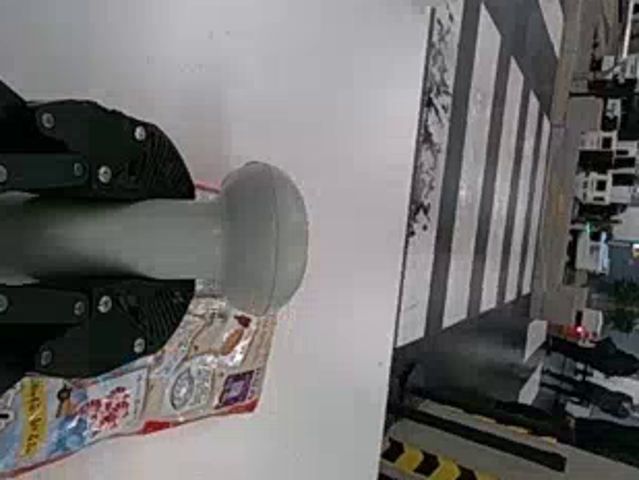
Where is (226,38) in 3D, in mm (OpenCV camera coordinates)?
(-67, -146, 325)

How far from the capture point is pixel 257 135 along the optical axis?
360 millimetres

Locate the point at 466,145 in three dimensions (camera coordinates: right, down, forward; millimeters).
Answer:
(1014, -650, 3054)

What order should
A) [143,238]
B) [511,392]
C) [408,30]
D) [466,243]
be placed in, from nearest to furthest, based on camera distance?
[143,238] < [408,30] < [466,243] < [511,392]

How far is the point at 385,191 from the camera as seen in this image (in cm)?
54.7

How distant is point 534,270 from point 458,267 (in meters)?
3.29

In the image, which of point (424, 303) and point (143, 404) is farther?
point (424, 303)

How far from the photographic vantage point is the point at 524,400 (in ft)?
21.57

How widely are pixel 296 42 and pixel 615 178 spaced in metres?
9.68

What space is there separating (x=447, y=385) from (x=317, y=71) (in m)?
3.37

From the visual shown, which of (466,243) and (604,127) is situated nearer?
(466,243)

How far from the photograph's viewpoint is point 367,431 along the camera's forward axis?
576mm

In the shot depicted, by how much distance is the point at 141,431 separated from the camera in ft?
0.87

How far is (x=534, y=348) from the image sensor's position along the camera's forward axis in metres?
6.70

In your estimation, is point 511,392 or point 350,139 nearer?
point 350,139

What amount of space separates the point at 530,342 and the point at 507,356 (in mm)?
1578

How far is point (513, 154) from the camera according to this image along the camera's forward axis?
165.29 inches

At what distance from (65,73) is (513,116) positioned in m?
4.38

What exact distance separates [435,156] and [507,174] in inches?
71.18

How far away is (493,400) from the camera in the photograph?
4.70 metres

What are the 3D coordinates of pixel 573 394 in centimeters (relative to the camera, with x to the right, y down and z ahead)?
(468.2, 284.0, 806.7)

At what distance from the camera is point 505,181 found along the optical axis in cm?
407.1

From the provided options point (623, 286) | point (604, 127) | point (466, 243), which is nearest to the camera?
point (466, 243)
